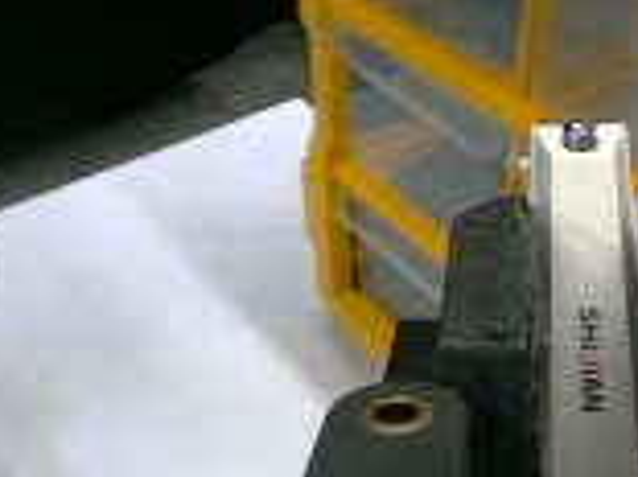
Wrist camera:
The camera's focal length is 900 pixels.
Input: Is the spot at 578,384 in excess of 6.9 in from the lens? Write 1 for yes and 0 for no.
Output: 0
Input: Work out how far the spot at 158,285 is from the camera's viewpoint. Use a full sentence.
Output: Looking through the camera, the spot at 158,285 is about 23.0 in away.
Input: Tell me: the spot at 319,170 or the spot at 211,228, which is nearer the camera? Use a full sentence.
Output: Between the spot at 319,170 and the spot at 211,228, the lens is nearest to the spot at 319,170.
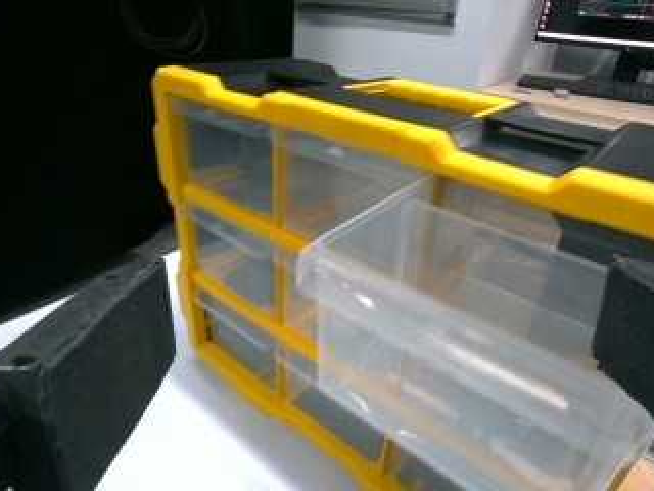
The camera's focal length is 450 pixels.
Input: Is the spot at 450,78 in excess of 90 in from the lens? Write 1 for yes and 0 for no.
Output: 0
Input: Work out how far the spot at 250,213 is from the camera's viewpoint. Use a full sentence.
Output: Looking through the camera, the spot at 250,213 is about 14.2 in away.
Input: Tell me: the spot at 223,76 or the spot at 422,442, which is nearer the camera? Use a full sentence.
Output: Between the spot at 223,76 and the spot at 422,442, the lens is nearest to the spot at 422,442.
